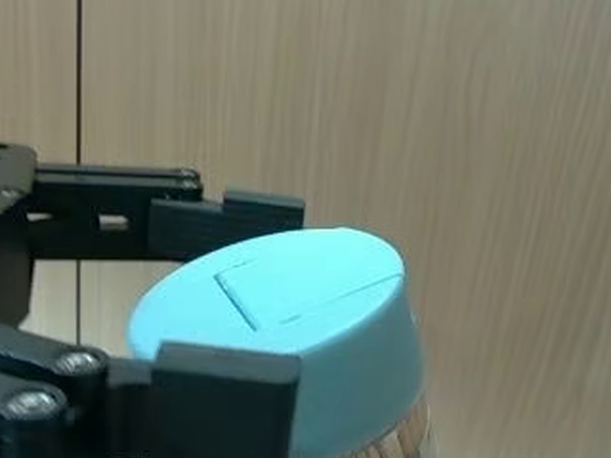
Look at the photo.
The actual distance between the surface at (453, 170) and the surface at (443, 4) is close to 10.8 centimetres.
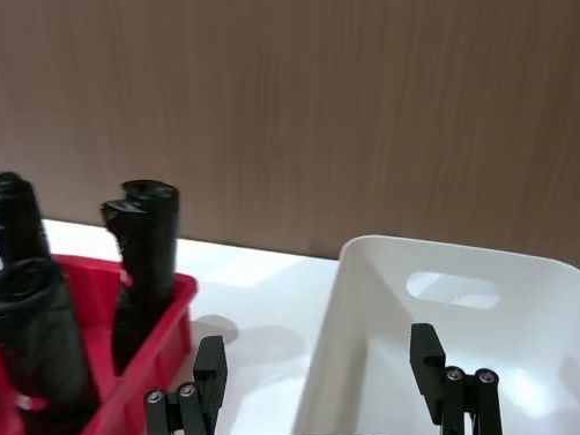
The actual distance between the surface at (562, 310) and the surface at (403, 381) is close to 14.7 centimetres.
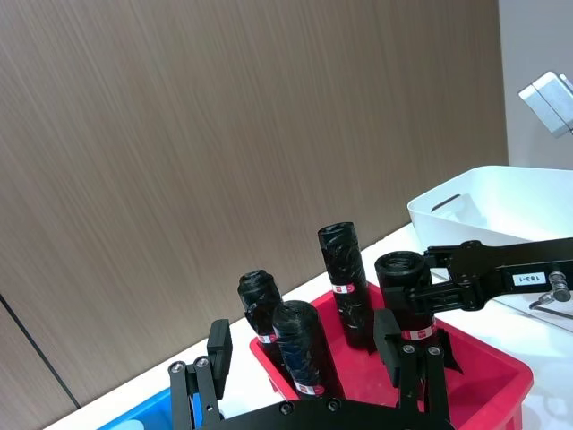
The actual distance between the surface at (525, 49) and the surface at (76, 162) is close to 86.9 centimetres.
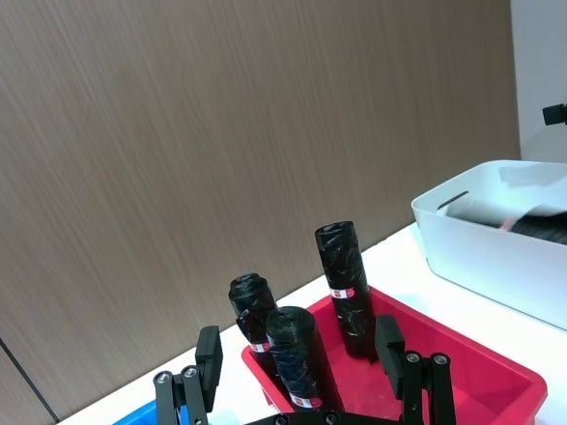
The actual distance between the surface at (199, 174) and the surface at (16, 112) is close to 22.4 centimetres.
